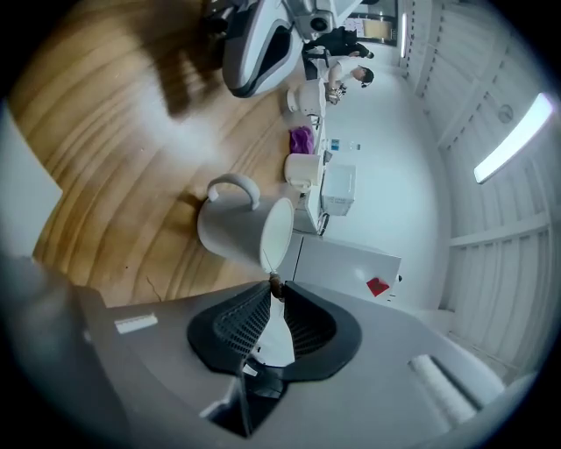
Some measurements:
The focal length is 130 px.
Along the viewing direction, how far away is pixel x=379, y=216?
I'd estimate 51.9 in.
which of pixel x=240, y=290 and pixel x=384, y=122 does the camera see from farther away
pixel x=384, y=122
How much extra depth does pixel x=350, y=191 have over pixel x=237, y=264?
My estimate is 25.3 in.
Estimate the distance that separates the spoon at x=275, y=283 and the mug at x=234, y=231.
approx 2.3 in
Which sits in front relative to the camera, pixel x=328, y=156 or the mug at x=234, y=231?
The mug at x=234, y=231 is in front.
